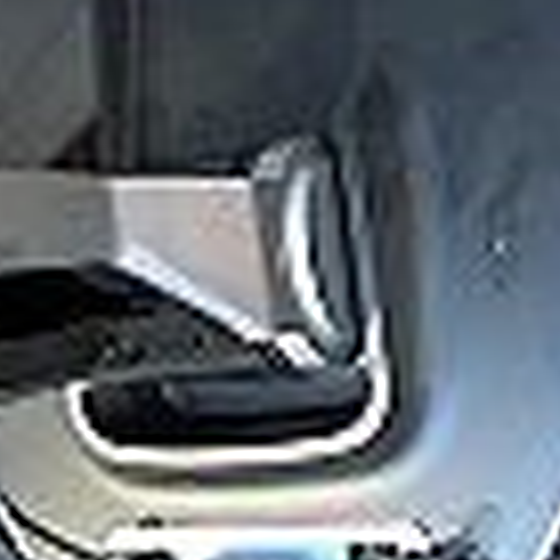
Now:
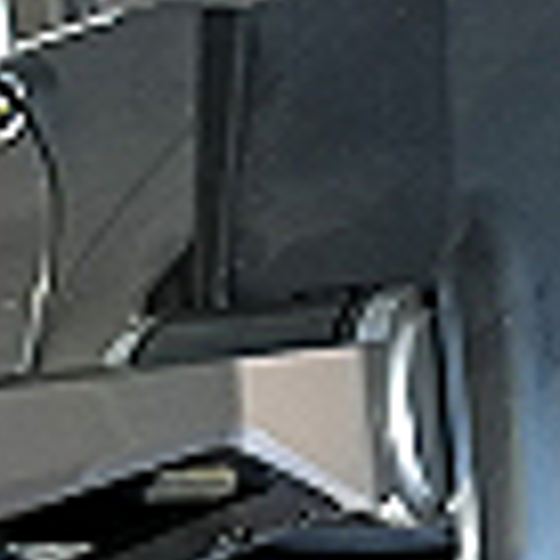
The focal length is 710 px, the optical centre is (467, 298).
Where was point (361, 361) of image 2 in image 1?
[249, 192]
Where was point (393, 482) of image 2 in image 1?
[295, 320]
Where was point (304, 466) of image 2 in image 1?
[188, 285]
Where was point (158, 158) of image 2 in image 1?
[54, 28]
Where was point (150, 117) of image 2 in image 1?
out of view
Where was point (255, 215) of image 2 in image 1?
[161, 85]
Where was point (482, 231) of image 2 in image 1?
[384, 81]
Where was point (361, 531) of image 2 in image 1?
[281, 389]
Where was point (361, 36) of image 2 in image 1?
out of view
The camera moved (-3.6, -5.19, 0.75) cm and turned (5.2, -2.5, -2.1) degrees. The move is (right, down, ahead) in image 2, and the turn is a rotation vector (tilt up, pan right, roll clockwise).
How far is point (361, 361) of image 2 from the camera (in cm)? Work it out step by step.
In image 1: (249, 192)
Lens distortion: small
Without the rotation = (249, 192) rotated by (-5.2, 2.5, 2.1) degrees = (287, 251)
Disparity in y = 251 − 361 = -110 px
Pixels from centre = 251 − 298 = -47 px
Depth = (focal length × move down − pixels from centre × move ahead) ÷ disparity = (710 × (-5.19) − (-47) × 0.75) ÷ (-110) = (-3684.9 − (-35.25)) ÷ (-110) = -3649.65 ÷ (-110) = 33.2 cm
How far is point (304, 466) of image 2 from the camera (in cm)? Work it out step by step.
In image 1: (188, 285)
Lens distortion: small
Without the rotation = (188, 285) rotated by (-5.2, 2.5, 2.1) degrees = (222, 340)
Disparity in y = 340 − 466 = -126 px
Pixels from centre = 340 − 298 = 42 px
Depth = (focal length × move down − pixels from centre × move ahead) ÷ disparity = (710 × (-5.19) − 42 × 0.75) ÷ (-126) = (-3684.9 − 31.5) ÷ (-126) = -3716.4 ÷ (-126) = 29.5 cm
